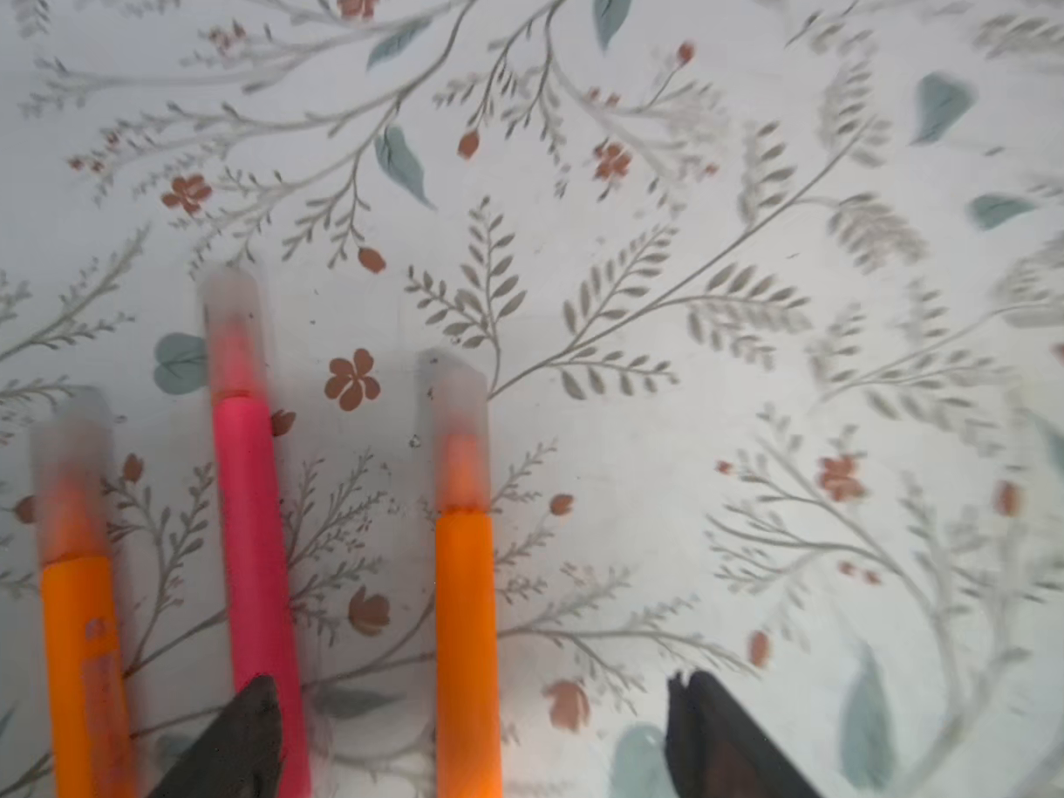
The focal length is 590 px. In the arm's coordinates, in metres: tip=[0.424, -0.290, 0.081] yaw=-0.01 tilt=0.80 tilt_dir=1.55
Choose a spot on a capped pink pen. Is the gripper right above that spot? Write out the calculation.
Capped pink pen: at (255, 574)
Where the gripper would land: (469, 672)
Offset right in the picture ≈ -0.053 m
Offset up in the picture ≈ 0.021 m
Picture right, in the arm's axes = (cos(yaw), sin(yaw)) = (cos(-0.01), sin(-0.01)) = (1.000, -0.010)
Picture up, in the arm's axes = (-sin(yaw), cos(yaw)) = (0.010, 1.000)
Move = offset right * picture right + offset up * picture up = -0.053 * (1.000, -0.010) + 0.021 * (0.010, 1.000) = (-0.053, 0.022) m
New position = tip + move = (0.424, -0.290) + (-0.053, 0.022) = (0.371, -0.268) m
Distance to move = sqrt((-0.053)^2 + 0.022^2) = 0.057 m
Lined up (within 0.02 m)? 0.057 >= 0.02, so no
